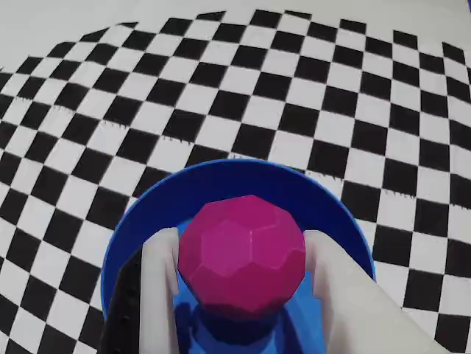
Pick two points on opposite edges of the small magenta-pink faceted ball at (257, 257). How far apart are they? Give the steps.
True size ≈ 3.7 cm
Edge pixels: (179, 257), (305, 257)
Apparent size = 305 - 179 = 126 px
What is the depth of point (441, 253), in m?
0.18
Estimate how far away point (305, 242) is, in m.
0.12
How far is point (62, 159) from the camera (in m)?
0.20
